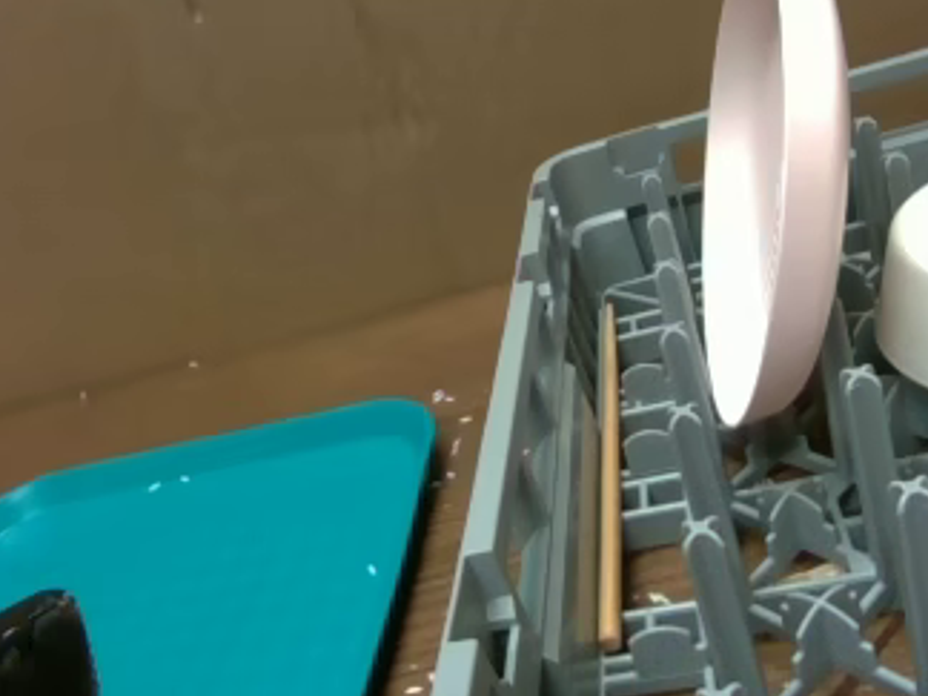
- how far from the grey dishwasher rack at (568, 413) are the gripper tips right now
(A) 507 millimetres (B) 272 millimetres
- B
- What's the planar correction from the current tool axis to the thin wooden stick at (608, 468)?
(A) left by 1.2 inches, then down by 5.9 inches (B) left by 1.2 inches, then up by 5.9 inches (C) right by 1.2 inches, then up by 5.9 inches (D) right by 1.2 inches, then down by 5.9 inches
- D
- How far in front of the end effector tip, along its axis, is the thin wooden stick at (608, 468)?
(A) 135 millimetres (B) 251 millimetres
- B
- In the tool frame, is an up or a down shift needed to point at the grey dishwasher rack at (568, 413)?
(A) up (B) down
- B
